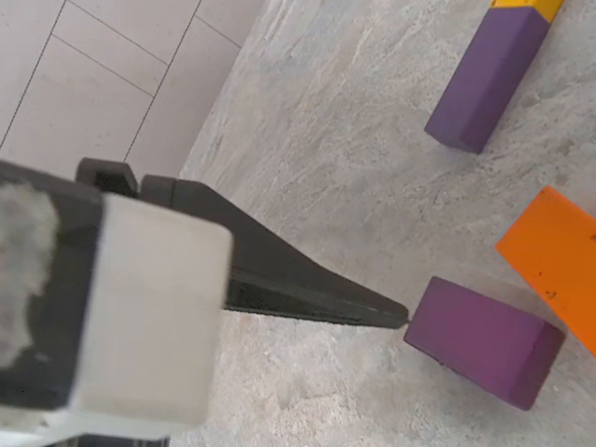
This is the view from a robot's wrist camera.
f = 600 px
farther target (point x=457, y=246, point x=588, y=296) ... Point x=457, y=246
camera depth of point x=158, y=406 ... 88mm
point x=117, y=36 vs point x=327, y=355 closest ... Point x=327, y=355
